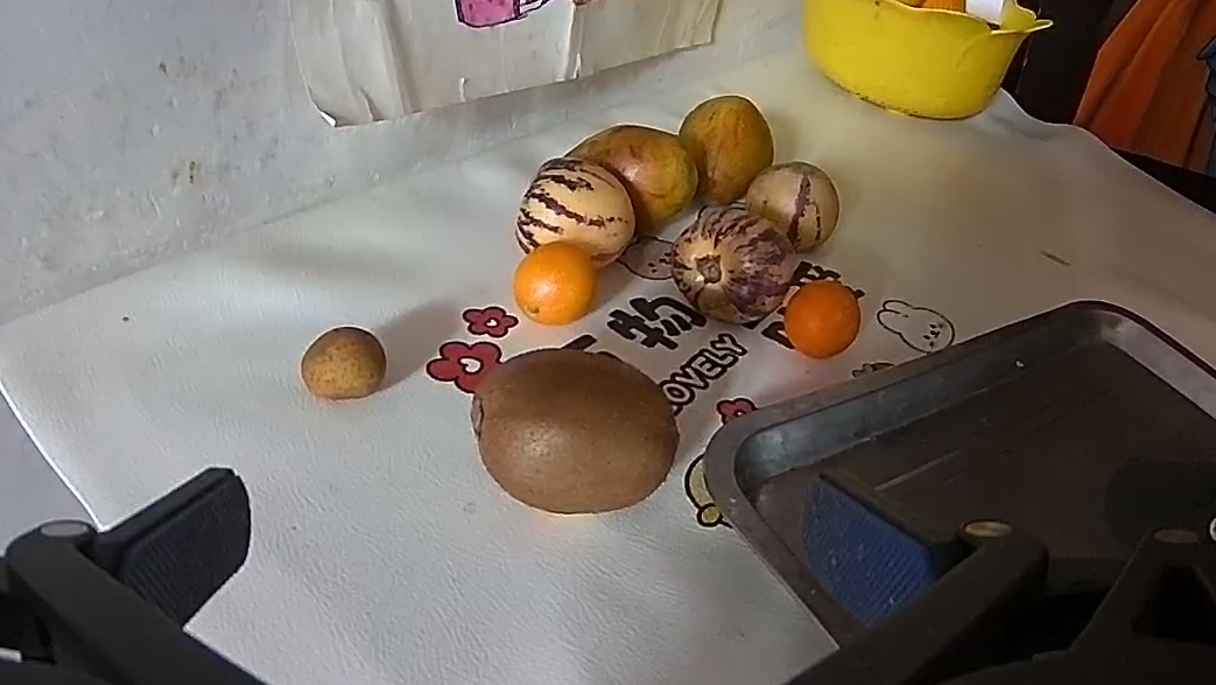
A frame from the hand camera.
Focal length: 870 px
- Which half, top or bottom, does the empty metal tray near (1020,393) occupy after the frame is given a three-quarter turn anticlockwise?
- Bottom
- To blur out the small tan round fruit near (344,364) for privacy, which half of the image can stay sharp, left or right?
- Right
- On a mirror-reversed display of this view, which side of the small tan round fruit near (344,364) would the brown kiwi show up on, right or left?
- Left
